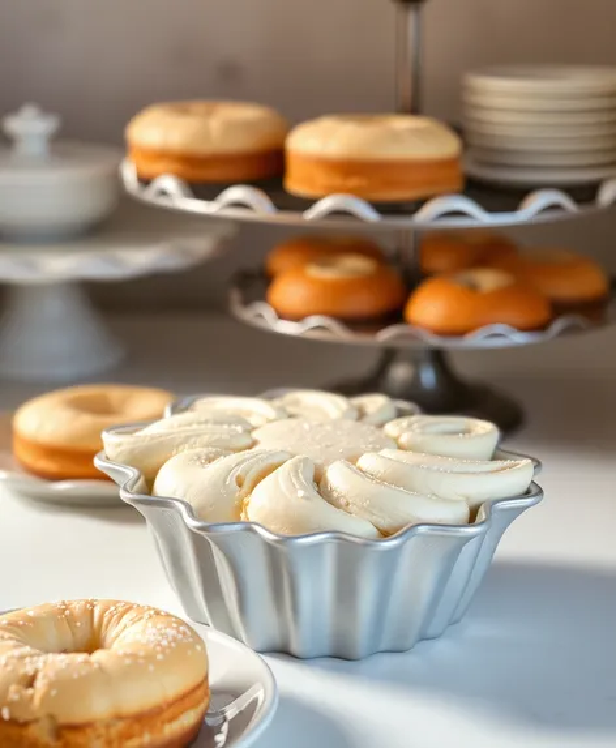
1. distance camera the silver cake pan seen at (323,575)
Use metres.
1.16 m
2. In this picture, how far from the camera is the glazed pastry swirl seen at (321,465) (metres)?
1.21 m
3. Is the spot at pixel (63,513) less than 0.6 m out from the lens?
no
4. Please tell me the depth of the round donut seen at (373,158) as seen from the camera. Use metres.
1.41 m
